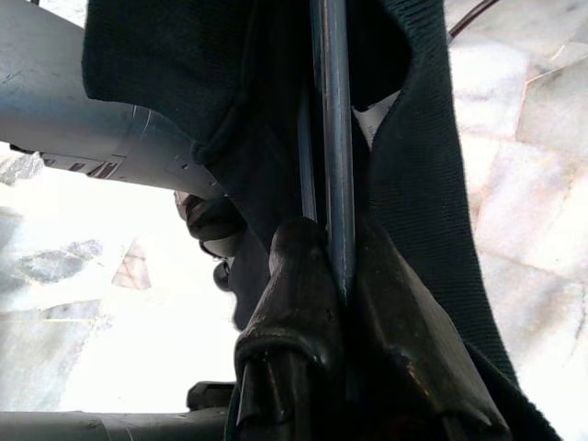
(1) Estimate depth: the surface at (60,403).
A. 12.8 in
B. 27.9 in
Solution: B
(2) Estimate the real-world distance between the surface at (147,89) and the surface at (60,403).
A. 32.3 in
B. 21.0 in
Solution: A
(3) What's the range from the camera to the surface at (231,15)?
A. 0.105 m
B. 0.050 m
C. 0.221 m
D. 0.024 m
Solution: A
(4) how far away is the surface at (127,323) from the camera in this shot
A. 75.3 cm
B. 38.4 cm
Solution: A
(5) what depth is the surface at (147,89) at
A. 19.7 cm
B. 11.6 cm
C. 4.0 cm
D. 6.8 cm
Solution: B
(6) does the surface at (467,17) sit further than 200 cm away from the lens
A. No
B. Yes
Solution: A
